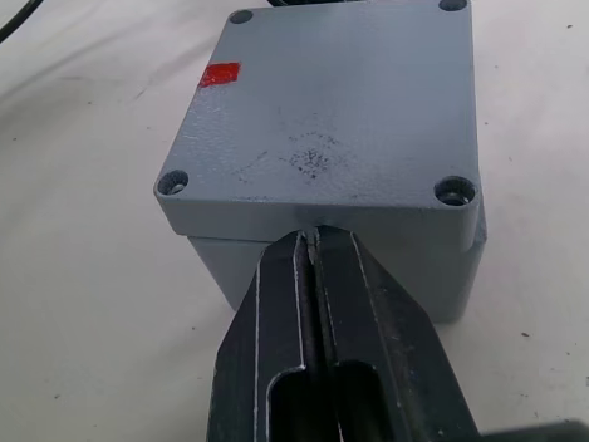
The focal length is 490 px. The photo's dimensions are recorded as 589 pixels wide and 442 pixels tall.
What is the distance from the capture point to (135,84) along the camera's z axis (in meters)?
0.24

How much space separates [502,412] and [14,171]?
0.21m

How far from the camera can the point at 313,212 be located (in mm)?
100

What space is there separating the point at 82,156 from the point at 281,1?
0.11 metres

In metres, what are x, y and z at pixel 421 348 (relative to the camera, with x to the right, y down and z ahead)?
(0.017, 0.017, 0.066)

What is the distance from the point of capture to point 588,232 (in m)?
0.15

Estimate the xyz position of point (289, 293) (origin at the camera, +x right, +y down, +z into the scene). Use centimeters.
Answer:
(-0.1, 1.2, 8.5)

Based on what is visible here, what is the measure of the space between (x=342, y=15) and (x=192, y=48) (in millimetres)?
138

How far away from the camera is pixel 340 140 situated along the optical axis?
0.11 metres

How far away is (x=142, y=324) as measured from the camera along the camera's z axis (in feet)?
0.53

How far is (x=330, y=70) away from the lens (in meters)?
0.12

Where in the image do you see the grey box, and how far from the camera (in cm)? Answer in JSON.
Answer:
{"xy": [416, 271], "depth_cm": 11.2}

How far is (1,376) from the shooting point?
157 mm

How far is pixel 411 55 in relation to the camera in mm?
120

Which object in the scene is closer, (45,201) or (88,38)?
(45,201)

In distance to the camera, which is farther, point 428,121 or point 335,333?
point 428,121

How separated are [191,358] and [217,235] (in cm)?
5.7

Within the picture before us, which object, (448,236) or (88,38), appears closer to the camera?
(448,236)
